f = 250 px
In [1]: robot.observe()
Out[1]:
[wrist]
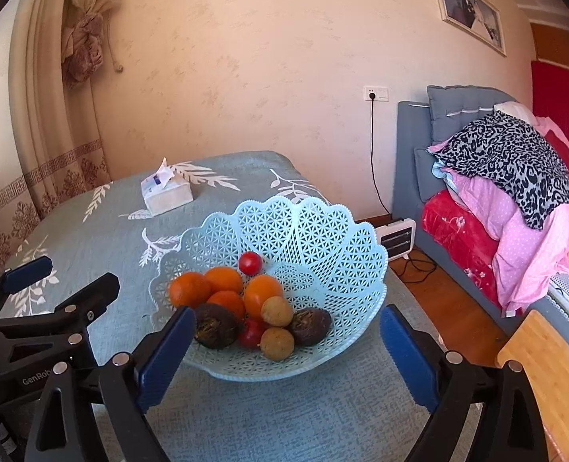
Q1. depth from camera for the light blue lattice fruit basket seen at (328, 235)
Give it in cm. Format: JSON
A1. {"result_cm": 26.7}

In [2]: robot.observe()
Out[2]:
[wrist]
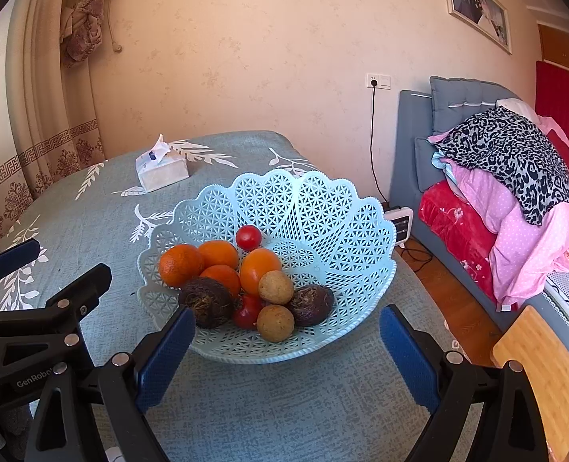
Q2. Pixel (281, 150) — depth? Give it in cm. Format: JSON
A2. {"result_cm": 51.8}

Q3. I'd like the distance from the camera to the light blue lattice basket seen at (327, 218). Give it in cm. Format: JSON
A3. {"result_cm": 25.3}

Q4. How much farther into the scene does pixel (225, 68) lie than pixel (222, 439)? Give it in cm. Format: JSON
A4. {"result_cm": 86.2}

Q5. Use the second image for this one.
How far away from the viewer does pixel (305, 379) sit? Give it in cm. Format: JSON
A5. {"result_cm": 14.2}

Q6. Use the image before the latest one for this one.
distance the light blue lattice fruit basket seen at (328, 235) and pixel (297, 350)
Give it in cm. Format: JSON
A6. {"result_cm": 13.2}

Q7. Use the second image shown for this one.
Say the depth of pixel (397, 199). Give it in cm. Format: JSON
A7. {"result_cm": 150.8}

